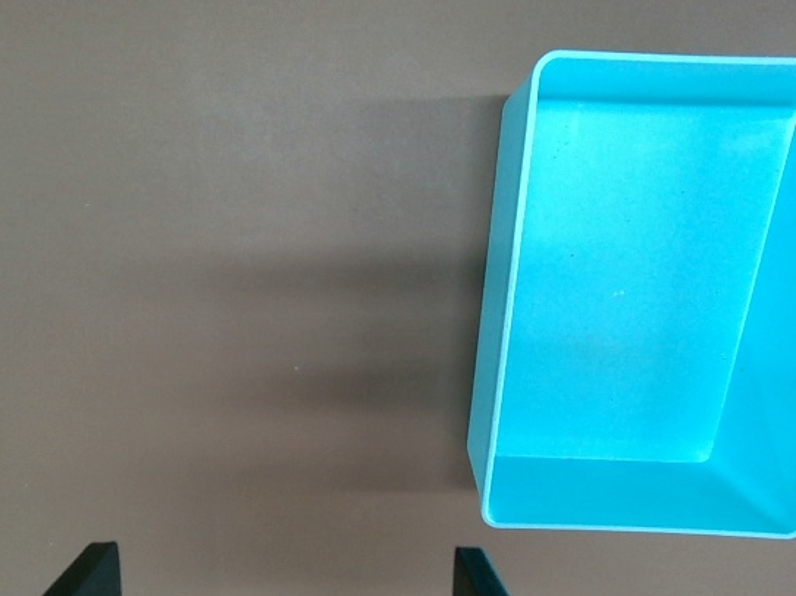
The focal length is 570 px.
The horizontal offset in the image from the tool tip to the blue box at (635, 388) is 28 centimeters to the right.
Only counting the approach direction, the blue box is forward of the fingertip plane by 33 centimeters.
